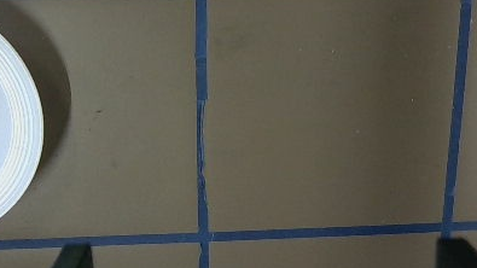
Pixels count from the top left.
Question: How far forward along the gripper's pointing direction does the plate @ (x=10, y=124) sit relative to the gripper's fingertips?
Answer: 31.7 centimeters from the fingertips.

Question: Compute the lateral displacement of the plate @ (x=10, y=124) from the center of the fingertips.
Answer: Best guess: 19.1 centimeters left.

